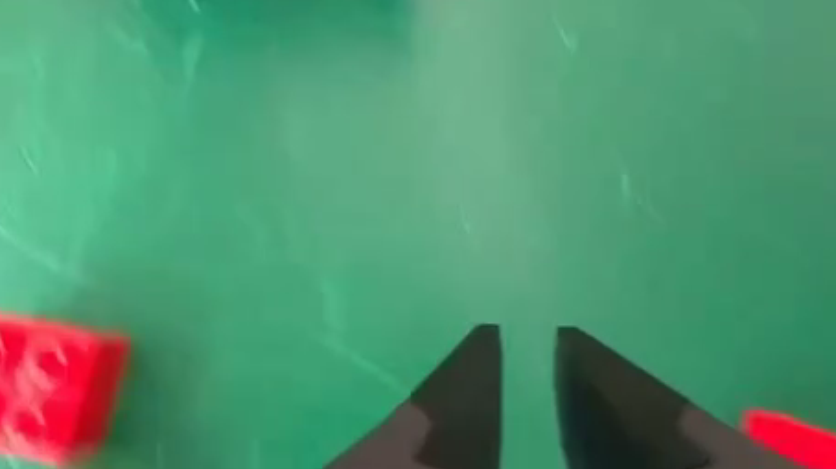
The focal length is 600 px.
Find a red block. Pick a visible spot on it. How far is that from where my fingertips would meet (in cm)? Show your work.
Where the fingertips would meet: pixel (530, 352), depth ≈ 11.0 cm
Red block: pixel (24, 407), depth ≈ 15.7 cm
Ahead = object depth - fingertip depth = 15.7 - 11.0 = 4.7 cm
Right of the fingertips ≈ -13.0 cm
Down from the fingertips ≈ 2.3 cm
Distance = sqrt(ahead^2 + right^2 + down^2) = sqrt(4.7^2 + (-13.0)^2 + 2.3^2) = 14.0 cm
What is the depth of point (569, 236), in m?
0.196
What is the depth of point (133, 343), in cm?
18.1
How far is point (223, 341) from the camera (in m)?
0.183
